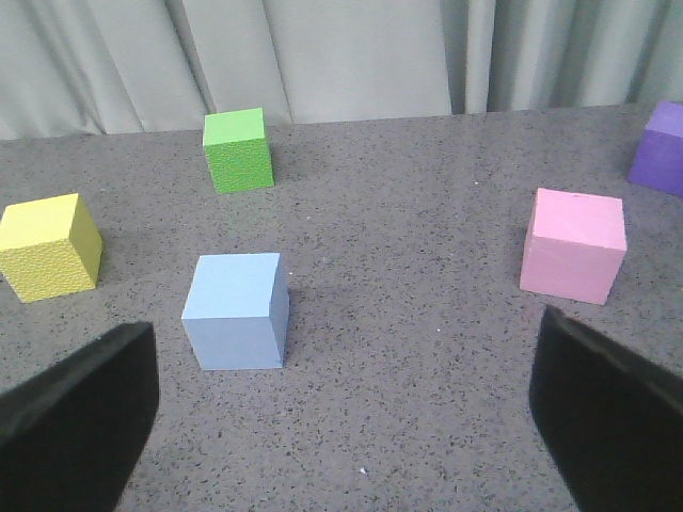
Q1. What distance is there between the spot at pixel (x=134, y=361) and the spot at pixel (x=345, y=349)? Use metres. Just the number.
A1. 0.316

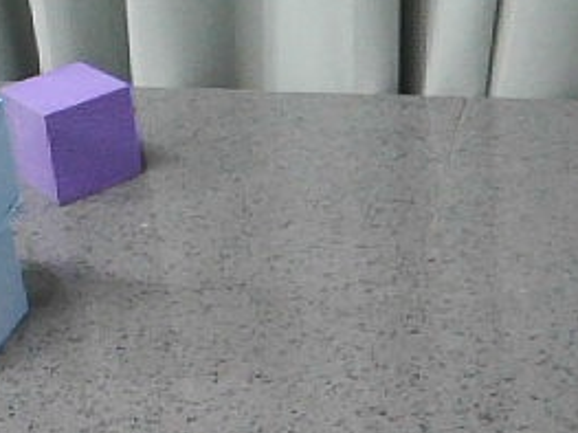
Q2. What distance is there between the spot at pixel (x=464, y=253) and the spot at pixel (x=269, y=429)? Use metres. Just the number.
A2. 0.167

